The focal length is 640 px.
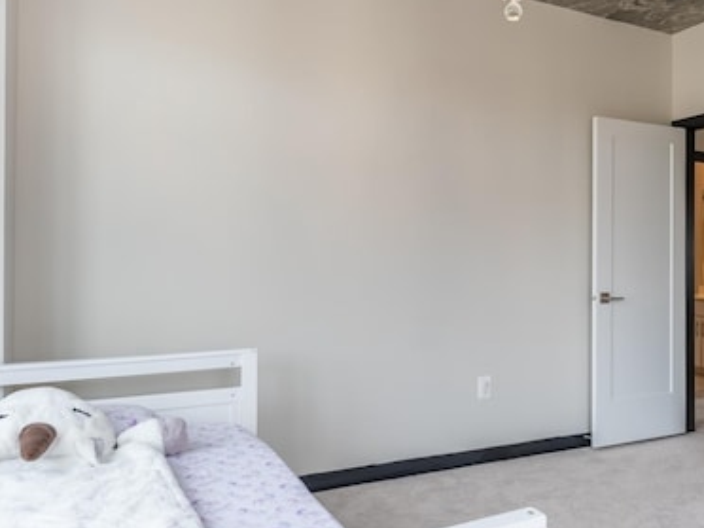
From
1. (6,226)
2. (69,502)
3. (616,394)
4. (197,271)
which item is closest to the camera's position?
(69,502)

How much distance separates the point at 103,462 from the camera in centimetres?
190

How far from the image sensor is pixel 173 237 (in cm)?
293

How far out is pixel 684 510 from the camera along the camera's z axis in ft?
8.84

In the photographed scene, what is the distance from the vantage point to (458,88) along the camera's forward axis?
3433 millimetres

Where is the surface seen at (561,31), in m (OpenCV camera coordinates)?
(1.25, -1.40, 3.69)

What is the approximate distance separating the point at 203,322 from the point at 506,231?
1.69 metres

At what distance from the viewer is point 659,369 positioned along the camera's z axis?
382 centimetres

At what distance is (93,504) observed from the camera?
5.13ft

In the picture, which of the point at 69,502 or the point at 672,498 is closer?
the point at 69,502

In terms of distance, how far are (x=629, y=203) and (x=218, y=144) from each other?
2.43m

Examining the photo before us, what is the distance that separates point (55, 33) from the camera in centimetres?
279

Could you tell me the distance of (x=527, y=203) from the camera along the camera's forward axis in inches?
141

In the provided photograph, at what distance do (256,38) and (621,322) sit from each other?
260 cm

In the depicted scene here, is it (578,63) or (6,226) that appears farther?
(578,63)

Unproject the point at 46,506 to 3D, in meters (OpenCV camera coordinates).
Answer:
(-0.68, 0.55, 1.55)

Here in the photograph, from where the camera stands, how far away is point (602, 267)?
3.67 meters

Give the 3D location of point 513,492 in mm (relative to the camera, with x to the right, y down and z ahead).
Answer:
(785, 1106, 2999)

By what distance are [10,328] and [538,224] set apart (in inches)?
103

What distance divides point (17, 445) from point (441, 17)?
275 centimetres

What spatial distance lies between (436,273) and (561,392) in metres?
1.11

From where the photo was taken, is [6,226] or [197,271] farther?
[197,271]

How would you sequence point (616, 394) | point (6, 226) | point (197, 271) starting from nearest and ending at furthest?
point (6, 226) < point (197, 271) < point (616, 394)
